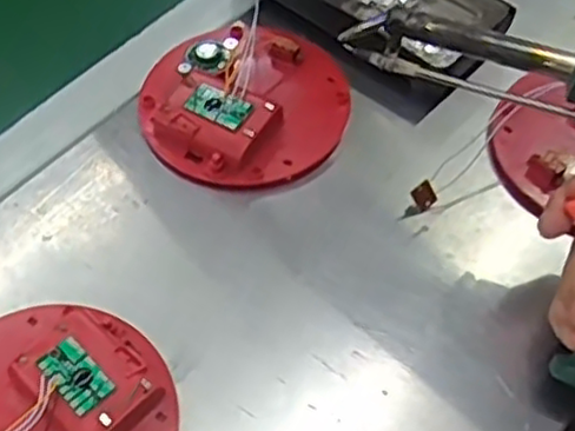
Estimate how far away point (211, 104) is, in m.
0.435
